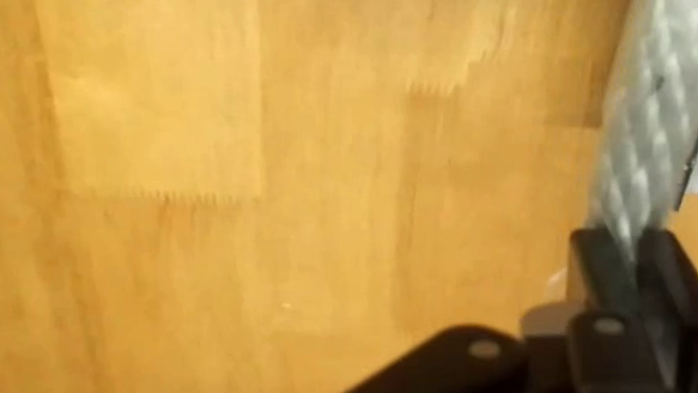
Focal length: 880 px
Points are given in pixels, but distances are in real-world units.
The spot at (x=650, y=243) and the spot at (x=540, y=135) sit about 0.195 m from each other.
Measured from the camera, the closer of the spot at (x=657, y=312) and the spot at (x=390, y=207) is the spot at (x=657, y=312).
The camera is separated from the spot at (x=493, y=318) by 0.416 m.
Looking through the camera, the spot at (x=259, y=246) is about 0.394 m away.
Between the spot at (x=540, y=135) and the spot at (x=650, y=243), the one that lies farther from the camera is the spot at (x=540, y=135).
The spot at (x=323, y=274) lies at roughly 0.403 m from the camera.
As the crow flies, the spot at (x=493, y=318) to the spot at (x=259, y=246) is 0.116 m.
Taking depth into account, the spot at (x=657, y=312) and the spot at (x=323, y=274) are 0.270 m apart.
